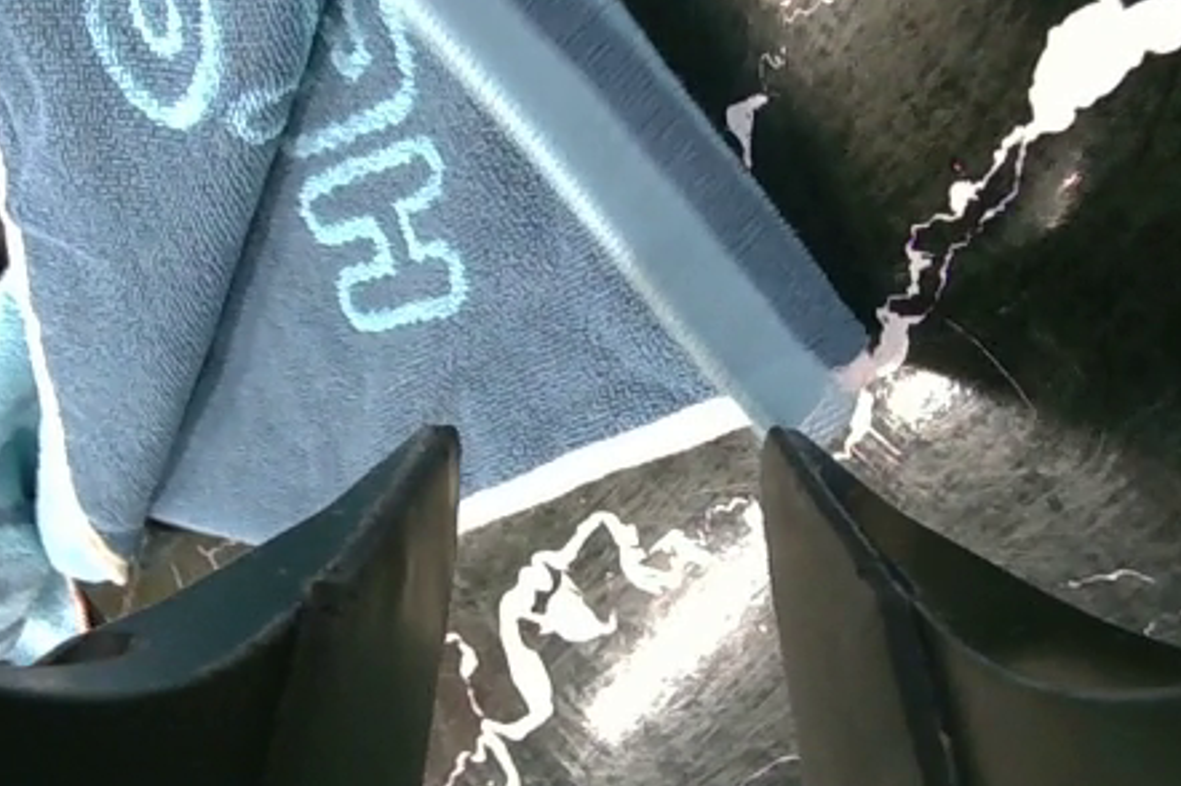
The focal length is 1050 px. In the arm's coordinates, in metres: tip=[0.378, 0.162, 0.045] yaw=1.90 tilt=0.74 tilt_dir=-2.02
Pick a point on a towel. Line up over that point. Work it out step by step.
Towel: pixel (356, 175)
Going straight down, the gripper lands at: (720, 366)
Error right in the picture: about -0.083 m
Error up in the picture: about 0.022 m
Picture right, in the arm's axes = (cos(yaw), sin(yaw)) = (cos(1.90), sin(1.90)) = (-0.323, 0.946)
Picture up, in the arm's axes = (-sin(yaw), cos(yaw)) = (-0.946, -0.323)
Move = error right * picture right + error up * picture up = -0.083 * (-0.323, 0.946) + 0.022 * (-0.946, -0.323) = (0.006, -0.086) m
Target = tip + move = (0.378, 0.162) + (0.006, -0.086) = (0.384, 0.076) m
Length of the move = sqrt(0.006^2 + (-0.086)^2) = 0.086 m
Lined up before moving (within 0.02 m)? 0.086 >= 0.02, so no
